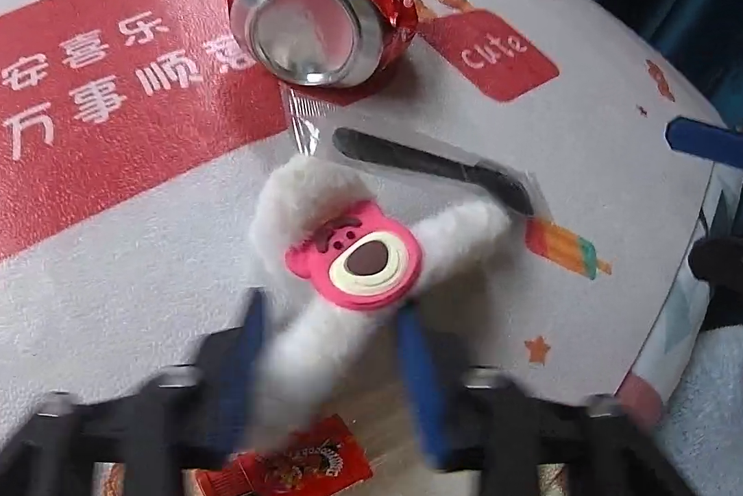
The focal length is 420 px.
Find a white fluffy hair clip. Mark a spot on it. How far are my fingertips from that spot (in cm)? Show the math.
Where the fingertips would meet: pixel (327, 299), depth ~ 13.1 cm
White fluffy hair clip: pixel (322, 226), depth ~ 11.7 cm
Forward = object depth - fingertip depth = 11.7 - 13.1 = -1.4 cm
Right of the fingertips ~ -0.1 cm
Down from the fingertips ~ -2.4 cm
Distance = sqrt(forward**2 + right**2 + down**2) = sqrt((-1.4)**2 + (-0.1)**2 + (-2.4)**2) = 2.8 cm
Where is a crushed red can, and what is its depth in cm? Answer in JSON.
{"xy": [322, 3], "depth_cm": 15.5}
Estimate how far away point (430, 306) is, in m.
0.14
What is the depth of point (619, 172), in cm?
21.2
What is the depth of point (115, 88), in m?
0.17
